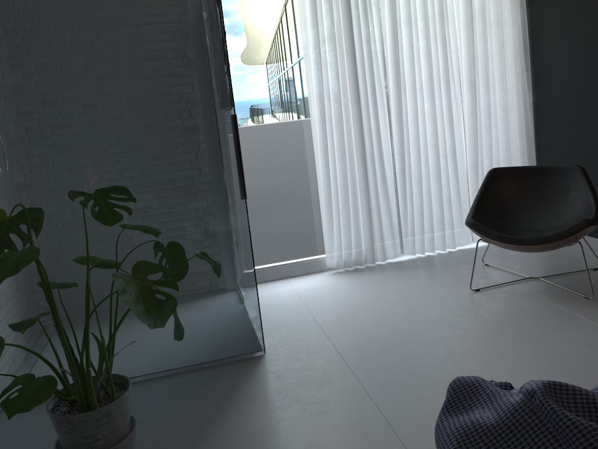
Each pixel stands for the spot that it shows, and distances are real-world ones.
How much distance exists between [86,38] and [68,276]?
1.13m

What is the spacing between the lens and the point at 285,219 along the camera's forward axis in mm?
4132

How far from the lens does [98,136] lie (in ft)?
8.36

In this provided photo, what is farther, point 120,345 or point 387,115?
point 387,115

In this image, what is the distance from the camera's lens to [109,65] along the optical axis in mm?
2498

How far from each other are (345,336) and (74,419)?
1478mm

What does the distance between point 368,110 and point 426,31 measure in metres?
0.74

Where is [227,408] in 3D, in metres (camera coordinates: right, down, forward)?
(-0.31, 0.80, 2.46)

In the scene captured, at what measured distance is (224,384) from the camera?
8.77 feet

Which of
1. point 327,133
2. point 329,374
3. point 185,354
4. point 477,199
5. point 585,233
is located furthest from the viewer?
point 327,133

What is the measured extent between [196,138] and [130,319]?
3.14 ft

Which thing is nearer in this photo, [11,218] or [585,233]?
[11,218]

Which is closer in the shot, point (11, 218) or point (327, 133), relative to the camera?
point (11, 218)

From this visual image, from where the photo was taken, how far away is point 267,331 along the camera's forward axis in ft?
10.6

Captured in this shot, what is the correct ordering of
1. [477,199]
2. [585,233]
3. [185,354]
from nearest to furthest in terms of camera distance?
[185,354], [585,233], [477,199]

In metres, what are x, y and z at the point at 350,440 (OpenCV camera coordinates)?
(0.20, 0.82, 2.13)

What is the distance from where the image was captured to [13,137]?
2470mm

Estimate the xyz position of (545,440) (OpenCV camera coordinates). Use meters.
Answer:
(0.47, 0.41, 1.07)

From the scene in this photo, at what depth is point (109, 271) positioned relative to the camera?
106 inches

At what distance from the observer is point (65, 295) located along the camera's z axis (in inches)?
105

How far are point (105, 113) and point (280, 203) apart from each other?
1.78 m

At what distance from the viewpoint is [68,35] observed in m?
2.43

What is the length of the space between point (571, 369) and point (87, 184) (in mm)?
2359
